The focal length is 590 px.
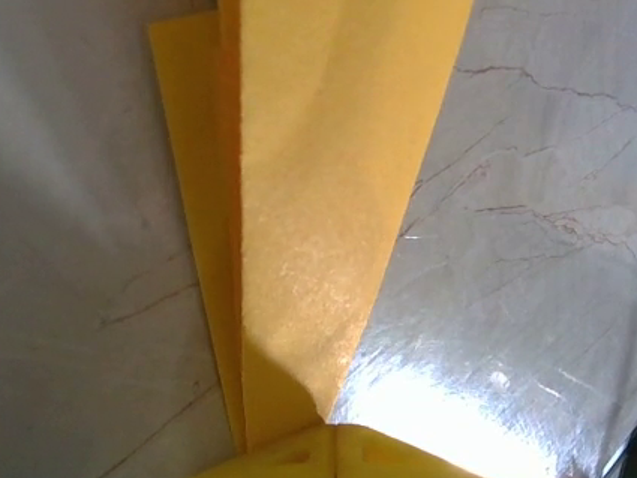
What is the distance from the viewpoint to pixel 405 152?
76 millimetres

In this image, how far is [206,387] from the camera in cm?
7.3

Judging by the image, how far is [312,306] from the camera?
0.248ft

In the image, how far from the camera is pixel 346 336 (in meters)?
0.084

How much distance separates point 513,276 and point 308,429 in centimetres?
5.8

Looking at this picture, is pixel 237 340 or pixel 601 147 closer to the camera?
pixel 237 340

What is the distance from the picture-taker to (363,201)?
0.242ft

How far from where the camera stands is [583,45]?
107mm

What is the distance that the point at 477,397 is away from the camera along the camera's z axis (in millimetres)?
130

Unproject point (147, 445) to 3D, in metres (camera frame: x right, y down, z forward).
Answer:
(-0.020, 0.024, 0.069)

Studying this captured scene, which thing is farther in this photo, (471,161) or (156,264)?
(471,161)

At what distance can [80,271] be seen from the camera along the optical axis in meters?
0.056

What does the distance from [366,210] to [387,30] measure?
0.072ft

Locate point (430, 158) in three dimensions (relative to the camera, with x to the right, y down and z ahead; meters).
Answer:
(0.017, -0.012, 0.087)

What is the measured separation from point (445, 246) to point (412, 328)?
1.5 centimetres

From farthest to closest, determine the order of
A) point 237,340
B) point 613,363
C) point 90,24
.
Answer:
point 613,363, point 237,340, point 90,24

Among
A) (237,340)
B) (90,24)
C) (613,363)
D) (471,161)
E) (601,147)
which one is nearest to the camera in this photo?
(90,24)

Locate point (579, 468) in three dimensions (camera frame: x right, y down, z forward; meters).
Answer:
(0.098, 0.086, 0.219)

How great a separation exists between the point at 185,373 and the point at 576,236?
10.3 centimetres

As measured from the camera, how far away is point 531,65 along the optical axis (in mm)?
97

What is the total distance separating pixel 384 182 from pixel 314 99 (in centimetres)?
1.8

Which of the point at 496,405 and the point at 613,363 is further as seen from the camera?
the point at 613,363
